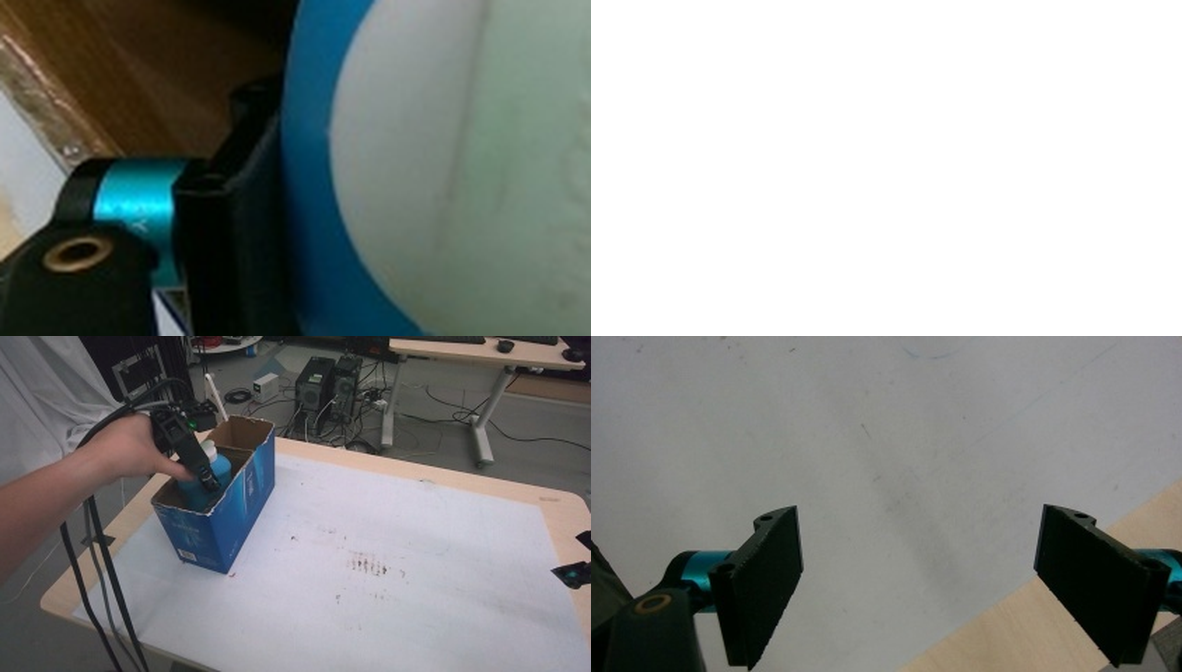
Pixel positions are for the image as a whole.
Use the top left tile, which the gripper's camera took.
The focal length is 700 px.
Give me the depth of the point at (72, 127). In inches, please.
Close to 3.9 inches.

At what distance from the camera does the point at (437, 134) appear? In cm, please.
6.4 centimeters, roughly.

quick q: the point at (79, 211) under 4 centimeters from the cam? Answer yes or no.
No

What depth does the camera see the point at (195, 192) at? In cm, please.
About 8.1 centimeters from the camera.

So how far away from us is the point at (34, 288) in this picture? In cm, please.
Its depth is about 7.3 centimeters.

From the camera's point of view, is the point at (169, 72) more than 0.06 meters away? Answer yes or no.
Yes

